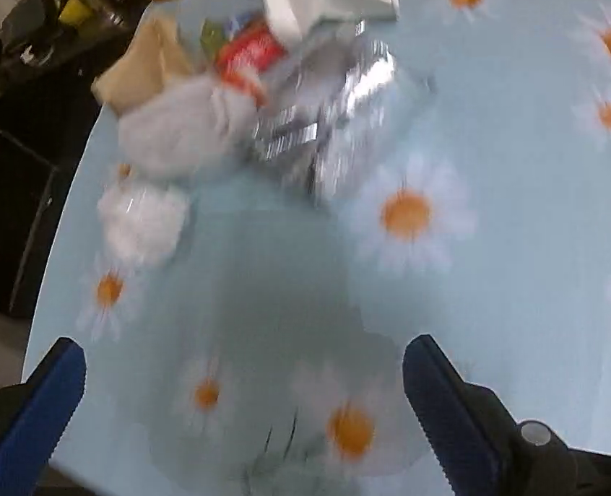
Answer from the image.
<question>How far does point (239,162) lie from the point of view of this shot, in centimetres? Tell me briefly.</question>
<answer>The picture puts point (239,162) at a depth of 25.1cm.</answer>
<question>Estimate depth: point (170,324). (in centimetres) Tell me briefly.</question>
<answer>Point (170,324) appears at a camera distance of 23.0cm.</answer>
<question>What distance is point (508,216) from the camera at, in centimetres? Tell me briefly.</question>
<answer>Point (508,216) appears at a camera distance of 17.9cm.</answer>
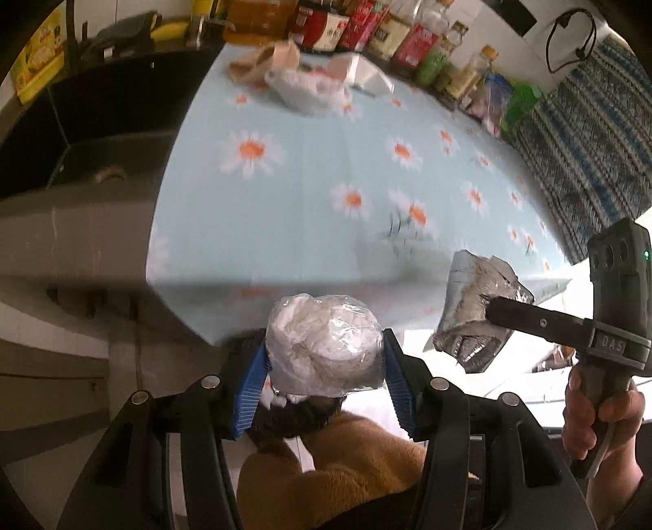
<question>How far does point (231,217) lie from the point of view of this shot, in centimetres? Tell me briefly.</question>
<answer>The picture puts point (231,217) at a depth of 17.2cm.</answer>
<question>Estimate depth: point (231,150). (in centimetres) Tell me briefly.</question>
<answer>Point (231,150) appears at a camera distance of 19.2cm.</answer>
<question>What distance is point (386,261) from the camera at, in centimetres? Tell me briefly.</question>
<answer>Point (386,261) appears at a camera distance of 20.7cm.</answer>
